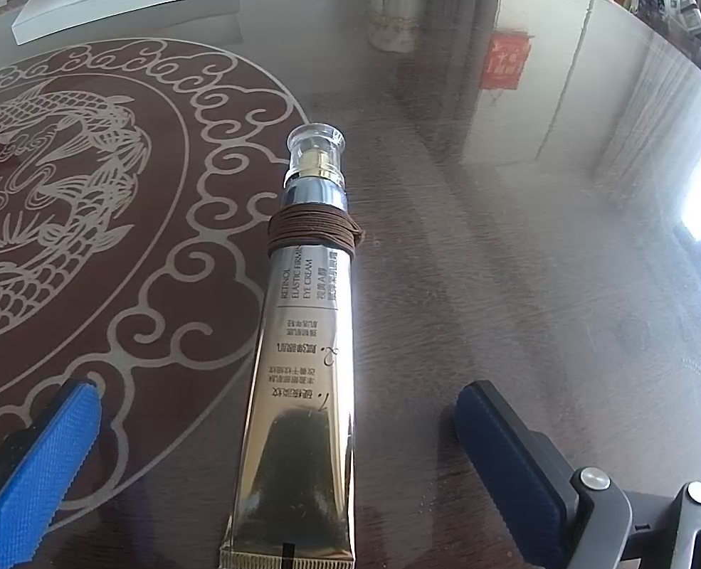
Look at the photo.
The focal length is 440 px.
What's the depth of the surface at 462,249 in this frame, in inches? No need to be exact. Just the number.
6
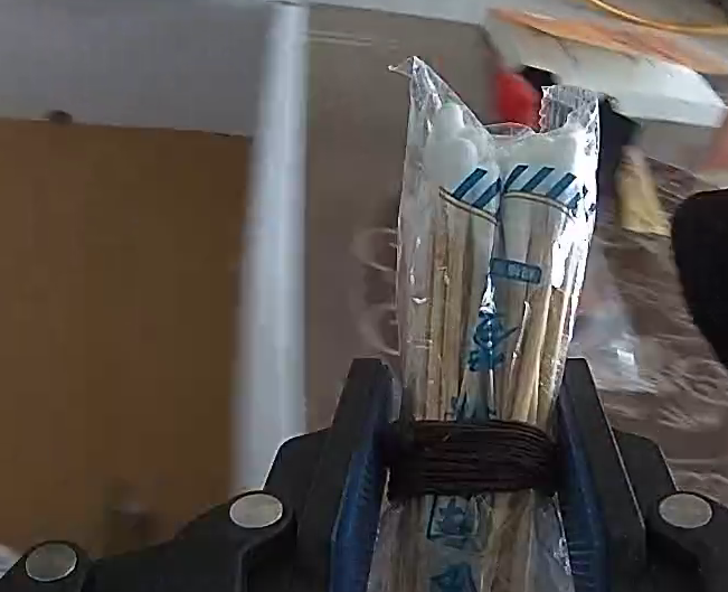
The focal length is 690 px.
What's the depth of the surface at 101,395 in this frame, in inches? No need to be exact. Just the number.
12
